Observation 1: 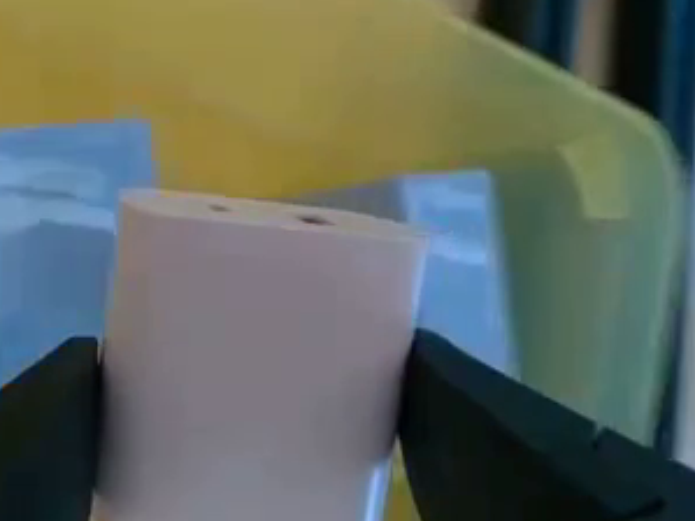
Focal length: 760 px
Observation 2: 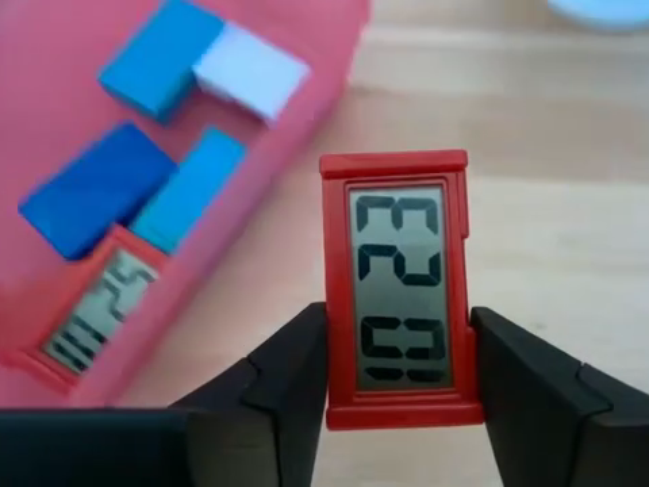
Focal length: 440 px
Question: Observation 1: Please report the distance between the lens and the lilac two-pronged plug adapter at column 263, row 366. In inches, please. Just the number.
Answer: 3.8

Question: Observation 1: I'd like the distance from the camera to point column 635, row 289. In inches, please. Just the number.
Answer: 6.8

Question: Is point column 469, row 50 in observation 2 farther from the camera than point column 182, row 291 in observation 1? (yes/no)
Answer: Yes

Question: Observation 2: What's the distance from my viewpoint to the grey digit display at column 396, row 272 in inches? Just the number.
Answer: 3.8

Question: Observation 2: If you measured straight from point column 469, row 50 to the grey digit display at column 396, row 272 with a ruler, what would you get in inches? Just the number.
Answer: 7.7

